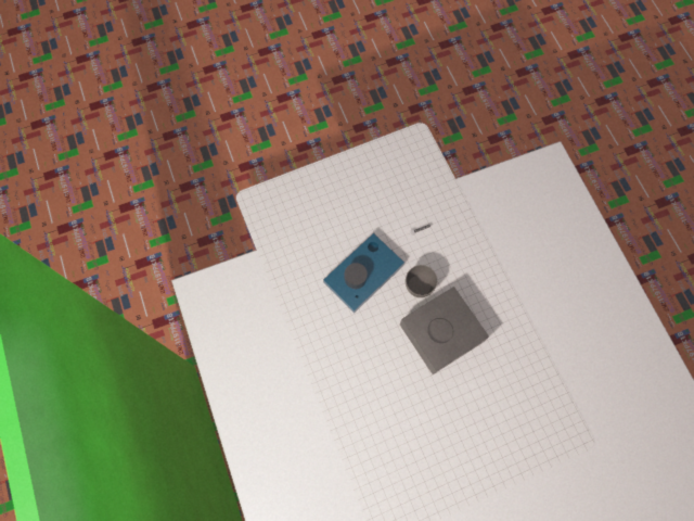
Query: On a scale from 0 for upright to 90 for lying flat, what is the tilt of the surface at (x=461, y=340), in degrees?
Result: 90 degrees.
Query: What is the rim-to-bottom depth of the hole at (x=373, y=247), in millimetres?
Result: 14 mm.
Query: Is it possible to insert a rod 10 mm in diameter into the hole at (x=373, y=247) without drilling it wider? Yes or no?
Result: Yes.
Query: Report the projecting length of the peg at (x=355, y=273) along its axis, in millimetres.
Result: 25 mm.
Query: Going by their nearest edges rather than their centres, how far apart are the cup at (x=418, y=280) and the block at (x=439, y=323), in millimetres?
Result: 11 mm.
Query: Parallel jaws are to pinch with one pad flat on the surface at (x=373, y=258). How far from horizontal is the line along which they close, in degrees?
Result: 90 degrees.
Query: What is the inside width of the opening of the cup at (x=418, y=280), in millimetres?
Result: 50 mm.
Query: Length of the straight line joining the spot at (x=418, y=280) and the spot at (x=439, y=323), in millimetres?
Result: 91 mm.
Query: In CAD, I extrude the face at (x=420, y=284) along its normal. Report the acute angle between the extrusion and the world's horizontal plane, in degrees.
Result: 90 degrees.
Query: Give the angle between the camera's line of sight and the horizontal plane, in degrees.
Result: 71 degrees.
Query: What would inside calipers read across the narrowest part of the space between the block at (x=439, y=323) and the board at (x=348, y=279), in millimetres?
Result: 66 mm.
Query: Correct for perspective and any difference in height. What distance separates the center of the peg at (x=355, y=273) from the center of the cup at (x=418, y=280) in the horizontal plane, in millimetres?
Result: 107 mm.
